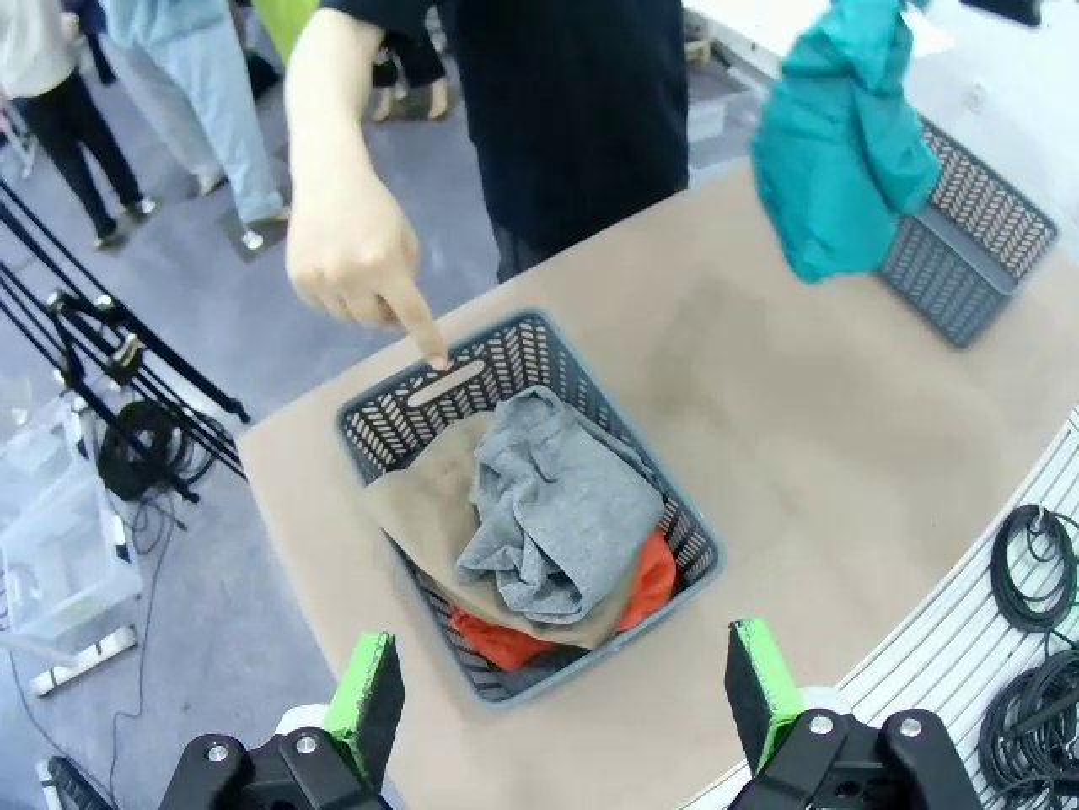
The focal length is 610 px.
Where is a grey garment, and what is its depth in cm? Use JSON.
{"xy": [567, 502], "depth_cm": 44.6}
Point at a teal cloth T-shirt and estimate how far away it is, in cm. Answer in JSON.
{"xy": [845, 164], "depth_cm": 32.0}
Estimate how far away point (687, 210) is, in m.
0.778
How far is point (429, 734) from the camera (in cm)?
50.3
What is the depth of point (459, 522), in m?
0.467
